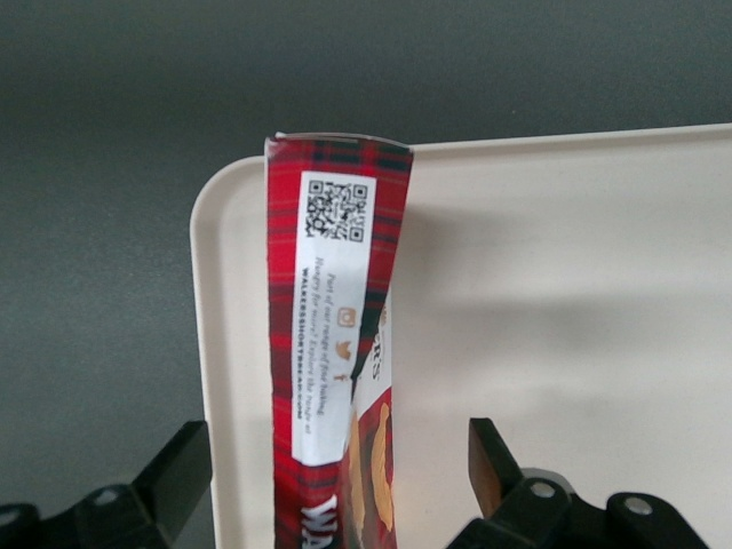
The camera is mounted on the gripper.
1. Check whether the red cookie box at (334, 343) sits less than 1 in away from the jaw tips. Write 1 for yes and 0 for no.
0
